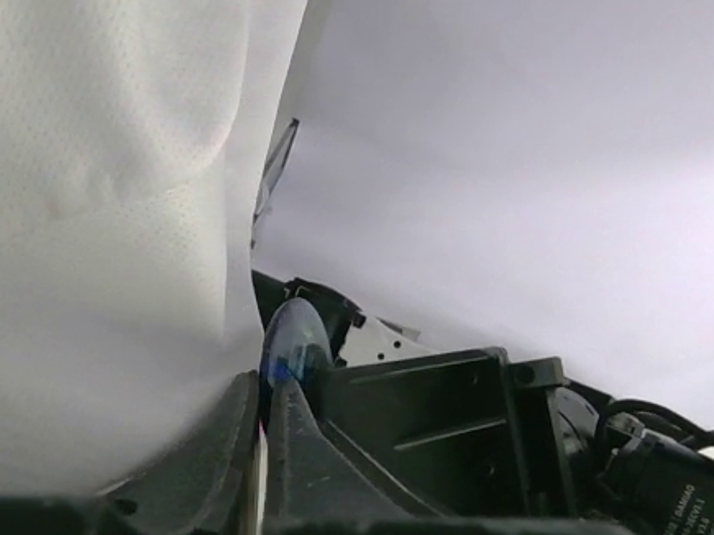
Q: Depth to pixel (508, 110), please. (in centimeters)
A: Around 79.3 cm.
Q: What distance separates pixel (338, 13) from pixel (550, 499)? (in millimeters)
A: The distance is about 650 mm.
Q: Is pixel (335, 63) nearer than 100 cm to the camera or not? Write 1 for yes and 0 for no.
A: 1
